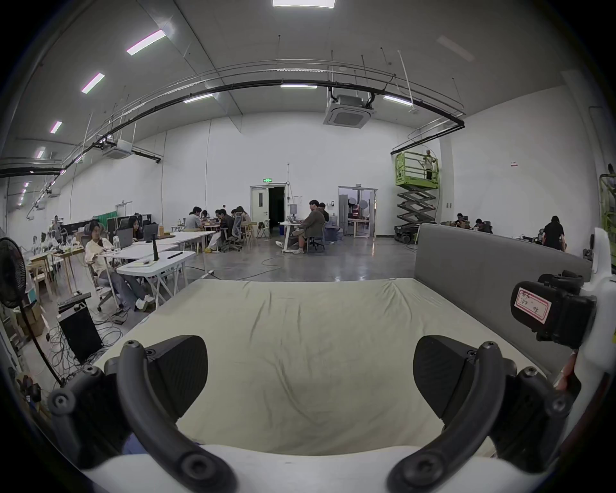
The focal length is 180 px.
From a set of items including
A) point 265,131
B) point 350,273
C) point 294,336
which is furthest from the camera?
point 265,131

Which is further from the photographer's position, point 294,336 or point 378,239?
point 378,239

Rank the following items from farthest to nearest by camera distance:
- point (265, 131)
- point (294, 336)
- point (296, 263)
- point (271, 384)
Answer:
point (265, 131)
point (296, 263)
point (294, 336)
point (271, 384)

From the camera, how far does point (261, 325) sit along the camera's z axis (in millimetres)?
865

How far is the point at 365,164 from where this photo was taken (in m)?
6.83

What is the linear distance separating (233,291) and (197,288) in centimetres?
31.8

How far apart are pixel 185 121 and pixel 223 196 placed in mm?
4063

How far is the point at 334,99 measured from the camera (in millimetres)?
3000

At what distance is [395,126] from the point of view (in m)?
6.46

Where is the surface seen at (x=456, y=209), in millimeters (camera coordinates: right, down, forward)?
(6070, -1526, 5811)

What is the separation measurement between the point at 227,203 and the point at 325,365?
24.140ft

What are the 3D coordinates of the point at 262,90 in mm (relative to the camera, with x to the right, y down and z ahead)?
(-1508, -5218, 4501)

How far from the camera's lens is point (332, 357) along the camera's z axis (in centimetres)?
65.5

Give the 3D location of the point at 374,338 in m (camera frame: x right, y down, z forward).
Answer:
(0.311, 0.430, 0.753)

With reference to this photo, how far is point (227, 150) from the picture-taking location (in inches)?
249.58

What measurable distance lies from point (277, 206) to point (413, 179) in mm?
5357

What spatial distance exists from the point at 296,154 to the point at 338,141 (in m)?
1.81

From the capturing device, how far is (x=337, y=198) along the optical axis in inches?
278.07

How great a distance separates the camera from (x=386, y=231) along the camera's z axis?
7.44 m

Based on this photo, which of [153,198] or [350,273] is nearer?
[350,273]

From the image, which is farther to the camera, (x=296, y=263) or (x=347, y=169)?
(x=347, y=169)

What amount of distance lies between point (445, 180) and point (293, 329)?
8.12m

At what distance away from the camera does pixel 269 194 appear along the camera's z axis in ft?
22.72
